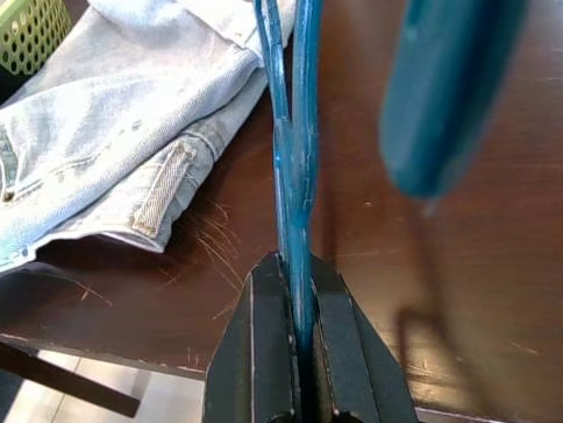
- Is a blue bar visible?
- Yes.
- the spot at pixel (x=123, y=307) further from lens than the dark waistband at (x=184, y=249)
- I can't see the dark waistband here.
